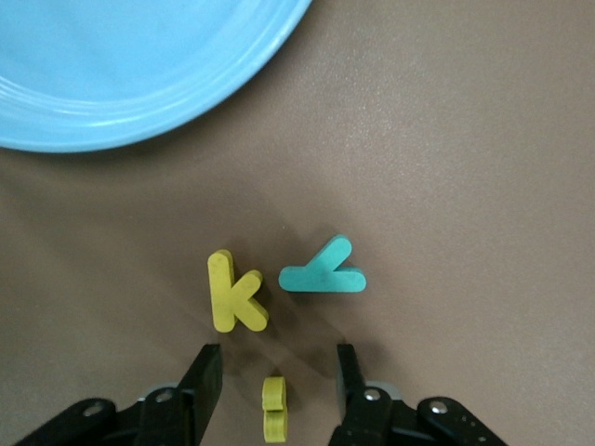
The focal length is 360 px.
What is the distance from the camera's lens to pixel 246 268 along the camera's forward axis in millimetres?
152

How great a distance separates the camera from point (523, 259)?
149 mm

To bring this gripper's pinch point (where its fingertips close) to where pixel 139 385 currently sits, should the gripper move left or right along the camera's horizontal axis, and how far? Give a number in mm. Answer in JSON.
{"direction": "left", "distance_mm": 61}

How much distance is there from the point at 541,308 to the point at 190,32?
0.591 feet

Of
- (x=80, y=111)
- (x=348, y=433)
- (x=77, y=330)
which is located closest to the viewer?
(x=348, y=433)

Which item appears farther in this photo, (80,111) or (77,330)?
(77,330)

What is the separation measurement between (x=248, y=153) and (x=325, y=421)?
12.1 cm

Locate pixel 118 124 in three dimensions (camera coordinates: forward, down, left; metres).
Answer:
(0.127, -0.036, 0.065)

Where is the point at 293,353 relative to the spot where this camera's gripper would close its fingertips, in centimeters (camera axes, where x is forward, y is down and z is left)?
(-0.8, -0.7, -0.7)

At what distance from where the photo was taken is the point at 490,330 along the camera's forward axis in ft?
0.502

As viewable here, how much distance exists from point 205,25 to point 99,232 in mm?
94

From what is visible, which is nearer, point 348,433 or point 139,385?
point 348,433

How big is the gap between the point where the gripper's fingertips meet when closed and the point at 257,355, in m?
0.013

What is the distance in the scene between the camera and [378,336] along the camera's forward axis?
0.507 ft

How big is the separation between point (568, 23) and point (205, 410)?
203mm

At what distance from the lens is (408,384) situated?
0.157 metres

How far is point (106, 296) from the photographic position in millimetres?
154

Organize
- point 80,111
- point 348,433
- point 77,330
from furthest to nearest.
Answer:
point 77,330
point 80,111
point 348,433

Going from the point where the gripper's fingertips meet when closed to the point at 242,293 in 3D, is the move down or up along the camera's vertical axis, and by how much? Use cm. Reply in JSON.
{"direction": "up", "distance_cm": 3.5}

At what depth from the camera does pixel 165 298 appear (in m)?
0.154

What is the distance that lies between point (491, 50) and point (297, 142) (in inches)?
3.29

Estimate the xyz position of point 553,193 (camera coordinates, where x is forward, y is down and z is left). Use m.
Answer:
(0.145, -0.014, -0.103)

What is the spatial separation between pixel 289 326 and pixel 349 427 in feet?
0.217

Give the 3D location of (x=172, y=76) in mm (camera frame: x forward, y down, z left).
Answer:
(135, -57, 48)

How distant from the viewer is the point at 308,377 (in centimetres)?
15.8

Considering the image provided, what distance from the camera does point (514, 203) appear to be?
146mm

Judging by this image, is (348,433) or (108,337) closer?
(348,433)
